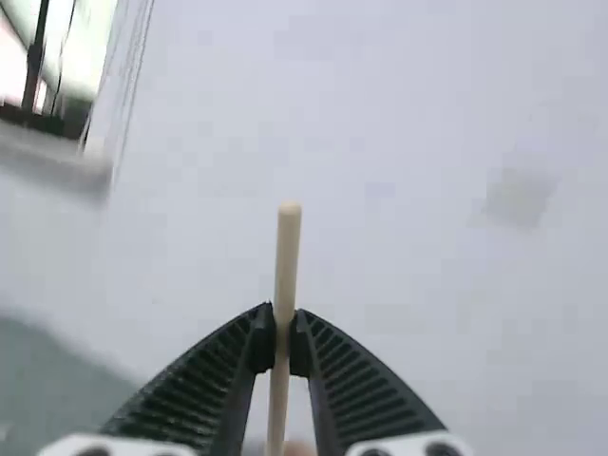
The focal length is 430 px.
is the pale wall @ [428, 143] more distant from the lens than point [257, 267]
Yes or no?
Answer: No
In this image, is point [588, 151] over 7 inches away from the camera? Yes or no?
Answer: Yes
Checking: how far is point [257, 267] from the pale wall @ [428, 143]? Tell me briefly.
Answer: Looks like 9.6 inches.
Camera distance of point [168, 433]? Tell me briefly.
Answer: Roughly 3.0 inches from the viewpoint.
